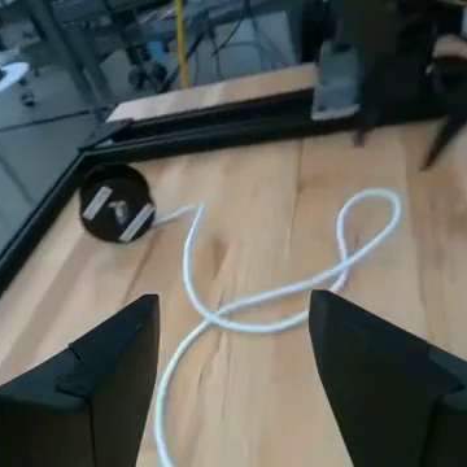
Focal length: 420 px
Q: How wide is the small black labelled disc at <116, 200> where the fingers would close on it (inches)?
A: 2.5 in
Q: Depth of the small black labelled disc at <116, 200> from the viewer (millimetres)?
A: 370 mm
